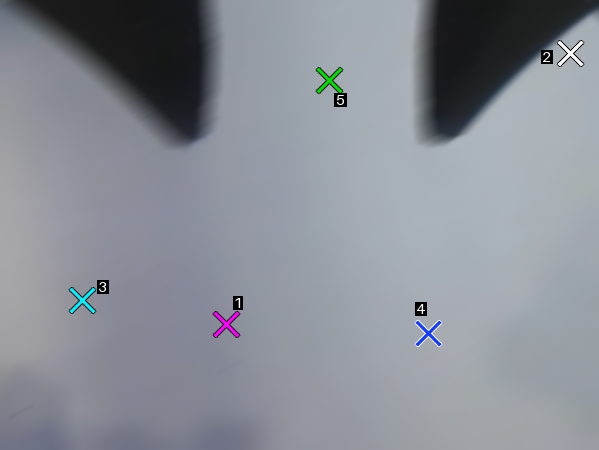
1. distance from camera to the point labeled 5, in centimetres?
Roughly 29.9 cm.
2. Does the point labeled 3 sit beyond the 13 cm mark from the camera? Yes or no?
Yes.
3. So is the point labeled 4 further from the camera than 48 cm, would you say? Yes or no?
No.
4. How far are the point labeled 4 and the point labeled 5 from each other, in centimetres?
Roughly 11.6 cm.
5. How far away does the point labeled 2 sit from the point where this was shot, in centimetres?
Roughly 29.6 cm.
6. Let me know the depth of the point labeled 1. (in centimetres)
Roughly 27.8 cm.
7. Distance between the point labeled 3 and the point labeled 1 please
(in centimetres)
Roughly 6.0 cm.
